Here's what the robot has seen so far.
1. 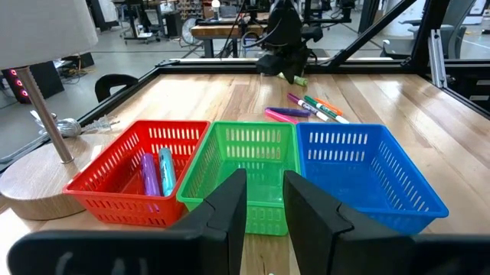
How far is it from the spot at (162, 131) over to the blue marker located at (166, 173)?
3.2 in.
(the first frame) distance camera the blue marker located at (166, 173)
12.0 in.
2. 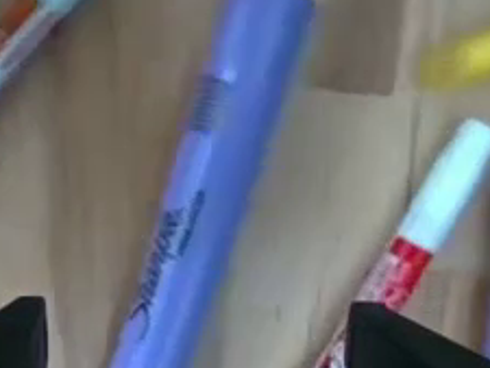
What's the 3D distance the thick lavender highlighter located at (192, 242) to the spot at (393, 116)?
2.2 in.
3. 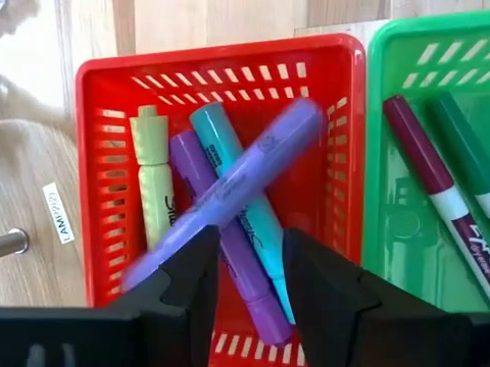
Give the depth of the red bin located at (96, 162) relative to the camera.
5.7 in.
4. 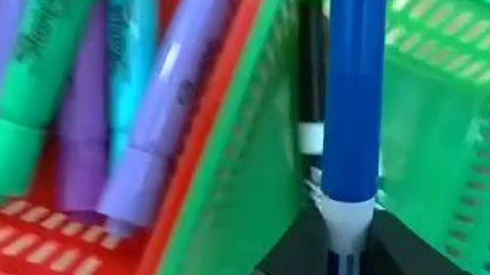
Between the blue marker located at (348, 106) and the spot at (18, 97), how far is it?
4.5 in.
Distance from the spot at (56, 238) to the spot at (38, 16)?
2.7 in.
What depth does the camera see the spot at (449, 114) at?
7.4 in.
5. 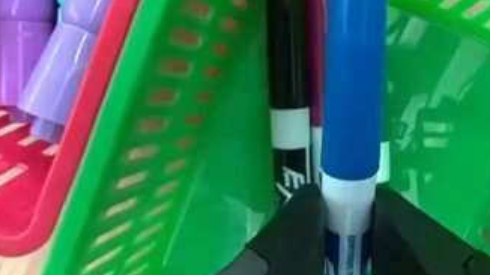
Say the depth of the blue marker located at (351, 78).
3.3 in.
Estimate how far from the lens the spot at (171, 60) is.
4.2 in.
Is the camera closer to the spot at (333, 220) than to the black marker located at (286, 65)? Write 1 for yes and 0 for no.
1
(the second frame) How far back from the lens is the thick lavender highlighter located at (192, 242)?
5.8 in.
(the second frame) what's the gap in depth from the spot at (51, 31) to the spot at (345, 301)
1.3 in.
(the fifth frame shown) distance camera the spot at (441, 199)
5.7 in.
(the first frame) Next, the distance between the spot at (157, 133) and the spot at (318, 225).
13.0 in.
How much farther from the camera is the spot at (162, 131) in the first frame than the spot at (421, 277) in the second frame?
7.2 in.
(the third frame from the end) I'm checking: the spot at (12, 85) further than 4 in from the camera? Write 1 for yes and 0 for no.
1
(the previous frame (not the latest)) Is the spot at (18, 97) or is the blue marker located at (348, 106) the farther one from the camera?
The spot at (18, 97).
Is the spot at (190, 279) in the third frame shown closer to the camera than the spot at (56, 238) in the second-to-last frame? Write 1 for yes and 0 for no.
1
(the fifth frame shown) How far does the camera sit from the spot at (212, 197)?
6.0 in.
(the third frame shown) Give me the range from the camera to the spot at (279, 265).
6.1 in.
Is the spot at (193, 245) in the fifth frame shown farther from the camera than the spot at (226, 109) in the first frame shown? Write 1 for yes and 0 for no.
0
